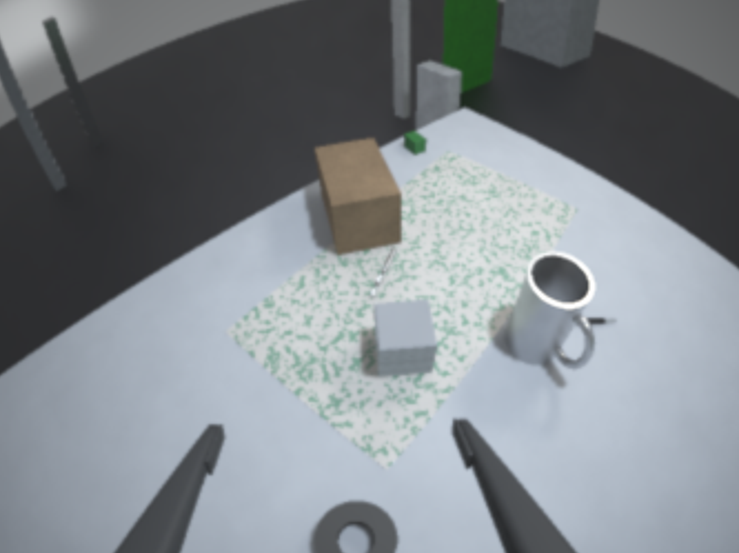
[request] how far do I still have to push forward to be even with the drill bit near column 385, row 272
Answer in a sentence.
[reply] That'd be 15.7 inches.
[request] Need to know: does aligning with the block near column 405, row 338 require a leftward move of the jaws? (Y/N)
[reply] N
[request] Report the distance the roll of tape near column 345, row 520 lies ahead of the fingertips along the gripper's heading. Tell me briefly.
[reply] Something like 6.0 inches.
